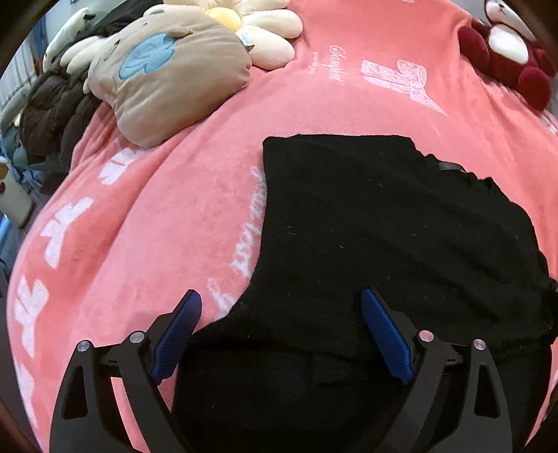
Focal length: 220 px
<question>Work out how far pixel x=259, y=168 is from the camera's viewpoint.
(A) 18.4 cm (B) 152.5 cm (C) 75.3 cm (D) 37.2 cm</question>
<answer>A</answer>
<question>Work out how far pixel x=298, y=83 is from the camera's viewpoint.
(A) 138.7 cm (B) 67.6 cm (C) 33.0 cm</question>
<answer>C</answer>
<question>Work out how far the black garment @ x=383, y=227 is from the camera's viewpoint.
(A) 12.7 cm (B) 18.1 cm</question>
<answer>A</answer>
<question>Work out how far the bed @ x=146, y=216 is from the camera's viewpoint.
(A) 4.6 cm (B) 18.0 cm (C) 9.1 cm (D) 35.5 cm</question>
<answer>B</answer>
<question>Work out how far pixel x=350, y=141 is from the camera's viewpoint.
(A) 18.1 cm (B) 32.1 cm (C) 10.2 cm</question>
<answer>A</answer>
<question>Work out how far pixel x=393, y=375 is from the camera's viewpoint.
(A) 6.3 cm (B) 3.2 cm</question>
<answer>A</answer>
